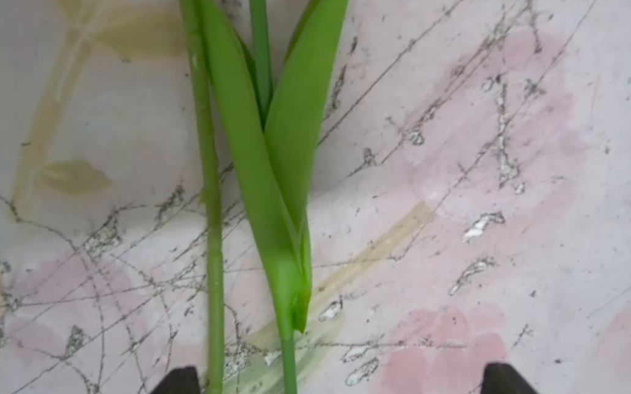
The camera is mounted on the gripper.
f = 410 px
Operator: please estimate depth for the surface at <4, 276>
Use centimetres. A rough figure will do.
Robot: roughly 15 cm
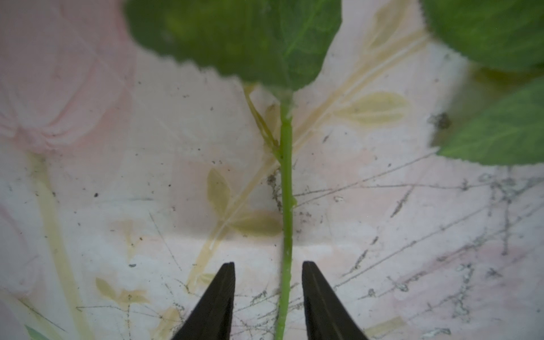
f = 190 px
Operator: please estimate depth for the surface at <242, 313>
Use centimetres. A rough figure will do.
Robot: roughly 13 cm
